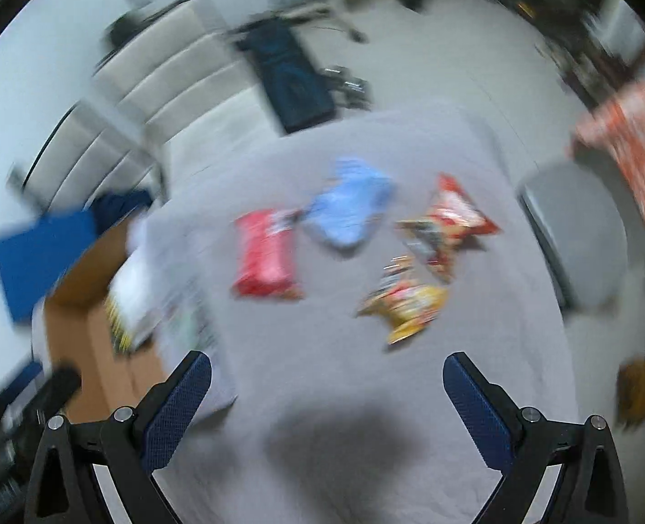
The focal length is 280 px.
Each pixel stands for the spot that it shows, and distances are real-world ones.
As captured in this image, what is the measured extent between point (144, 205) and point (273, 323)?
0.733 m

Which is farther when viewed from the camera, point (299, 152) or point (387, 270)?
point (299, 152)

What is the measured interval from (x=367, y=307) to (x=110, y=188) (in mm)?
995

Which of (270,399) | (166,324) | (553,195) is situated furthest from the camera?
(553,195)

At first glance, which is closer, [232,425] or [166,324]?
[166,324]

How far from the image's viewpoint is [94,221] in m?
0.719

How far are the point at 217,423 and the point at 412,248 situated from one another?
0.329m

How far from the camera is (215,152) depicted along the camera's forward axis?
764 millimetres

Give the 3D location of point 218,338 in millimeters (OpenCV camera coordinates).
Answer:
(-129, 94, 321)

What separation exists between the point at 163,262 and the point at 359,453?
1.017ft

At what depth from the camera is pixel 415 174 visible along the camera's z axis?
12.24 inches

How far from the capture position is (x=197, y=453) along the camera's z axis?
0.303 m

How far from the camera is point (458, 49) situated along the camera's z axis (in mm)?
1121

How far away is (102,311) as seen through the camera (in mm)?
382

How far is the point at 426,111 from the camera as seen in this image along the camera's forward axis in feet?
1.067

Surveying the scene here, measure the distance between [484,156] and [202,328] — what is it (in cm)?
40.6

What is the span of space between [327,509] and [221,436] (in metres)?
0.172

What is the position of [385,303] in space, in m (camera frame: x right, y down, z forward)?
(0.064, 0.042, 0.279)

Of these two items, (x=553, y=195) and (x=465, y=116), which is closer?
(x=465, y=116)

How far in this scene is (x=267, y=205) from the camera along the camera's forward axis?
1.120ft

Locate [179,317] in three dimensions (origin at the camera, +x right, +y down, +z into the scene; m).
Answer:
(-0.150, 0.057, 0.262)

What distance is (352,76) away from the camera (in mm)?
1201

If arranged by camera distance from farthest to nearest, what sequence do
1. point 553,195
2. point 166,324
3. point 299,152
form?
point 553,195, point 299,152, point 166,324
